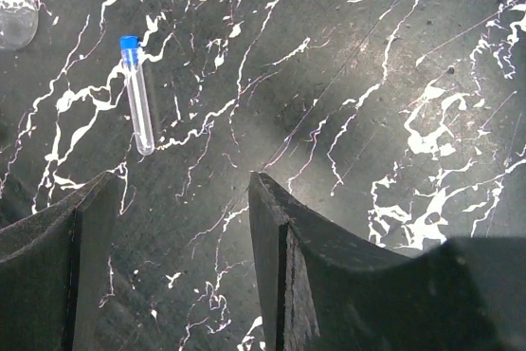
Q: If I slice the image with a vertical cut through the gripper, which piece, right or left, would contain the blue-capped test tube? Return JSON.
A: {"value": "left"}
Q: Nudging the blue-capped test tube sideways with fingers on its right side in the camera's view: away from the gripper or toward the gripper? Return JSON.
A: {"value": "away from the gripper"}
